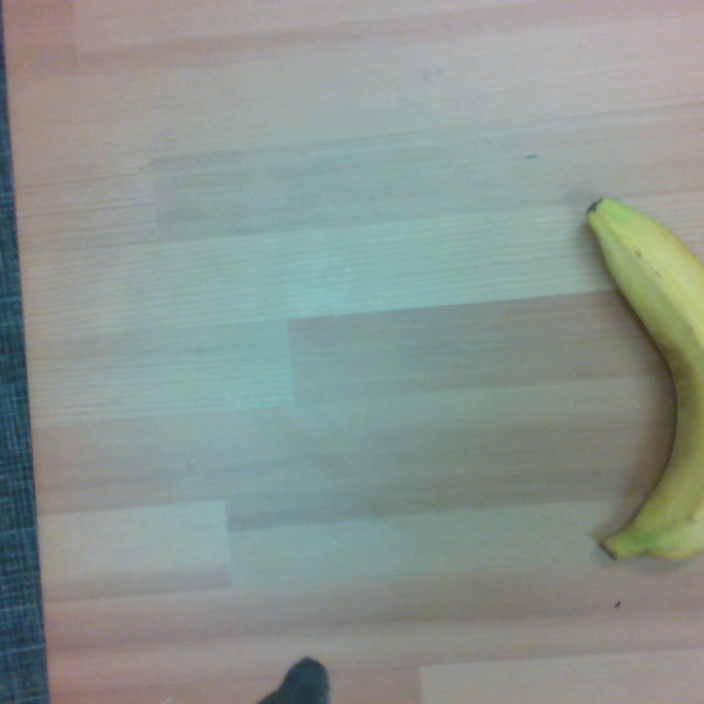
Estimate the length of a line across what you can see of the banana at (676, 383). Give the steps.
Real span ~ 14.8 cm
Edge pixels: (670, 232), (684, 557)
Apparent span = sqrt((684 - 670)**2 + (557 - 232)**2) = 325 px
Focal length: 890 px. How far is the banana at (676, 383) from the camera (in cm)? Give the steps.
Distance from the camera = focal length * real span / apparent span = 890 * 14.8 / 325 = 40.5 cm
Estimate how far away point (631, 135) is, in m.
0.440
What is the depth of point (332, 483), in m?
0.438
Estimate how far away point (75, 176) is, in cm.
45.0
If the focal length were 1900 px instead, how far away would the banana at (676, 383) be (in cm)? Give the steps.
Distance from the camera = focal length * real span / apparent span = 1900 * 14.8 / 325 = 86.5 cm
